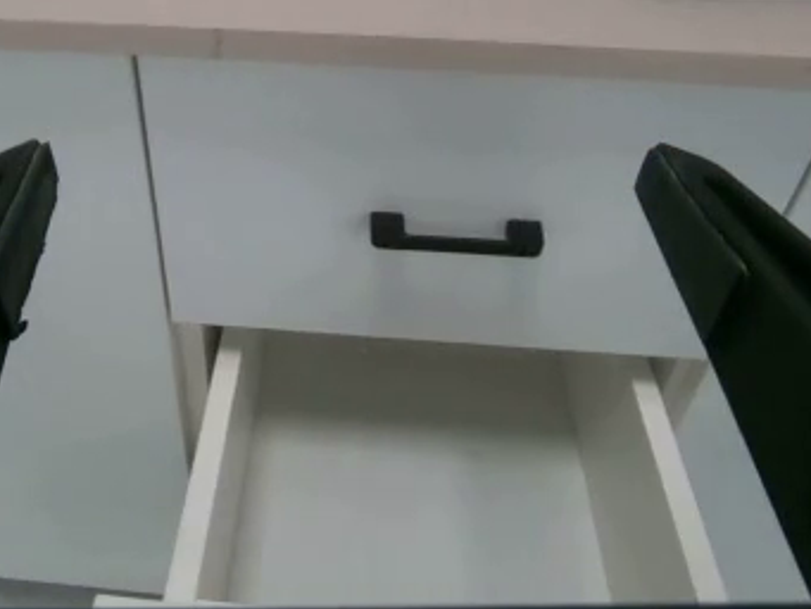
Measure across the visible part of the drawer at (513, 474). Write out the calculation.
Actual span ~ 32.8 cm
Edge pixels: (194, 466), (686, 479)
Span in pixels = sqrt((686 - 194)**2 + (479 - 466)**2) = 492 px
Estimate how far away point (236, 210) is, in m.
0.481
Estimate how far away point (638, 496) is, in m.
0.552
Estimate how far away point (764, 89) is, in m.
0.397
